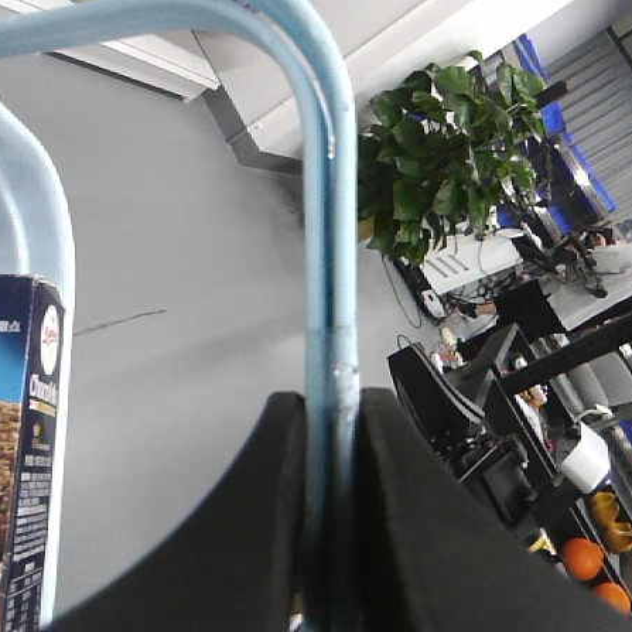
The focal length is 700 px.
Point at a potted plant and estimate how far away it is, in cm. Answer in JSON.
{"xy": [453, 150], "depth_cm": 313.5}
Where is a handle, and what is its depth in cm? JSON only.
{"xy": [320, 235], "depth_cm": 11.2}
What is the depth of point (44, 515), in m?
0.236
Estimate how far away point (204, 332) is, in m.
2.133
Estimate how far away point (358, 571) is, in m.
0.107
